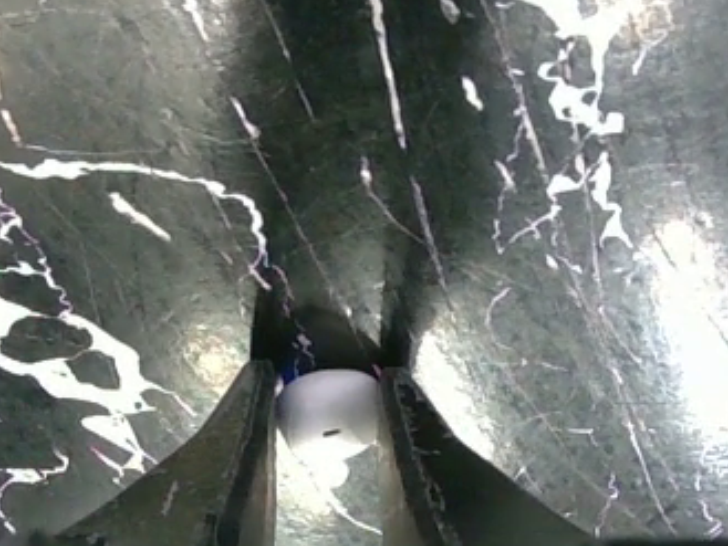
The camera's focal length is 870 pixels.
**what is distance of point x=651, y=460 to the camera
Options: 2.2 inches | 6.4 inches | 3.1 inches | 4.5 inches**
6.4 inches

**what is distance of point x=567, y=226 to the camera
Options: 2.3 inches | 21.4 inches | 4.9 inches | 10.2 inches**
4.9 inches

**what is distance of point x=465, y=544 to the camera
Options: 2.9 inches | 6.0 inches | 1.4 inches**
2.9 inches

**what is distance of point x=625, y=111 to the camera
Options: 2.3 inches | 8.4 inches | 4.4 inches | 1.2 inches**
4.4 inches

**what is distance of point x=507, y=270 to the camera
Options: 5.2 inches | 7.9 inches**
5.2 inches

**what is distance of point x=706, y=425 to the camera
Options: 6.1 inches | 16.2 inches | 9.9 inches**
6.1 inches

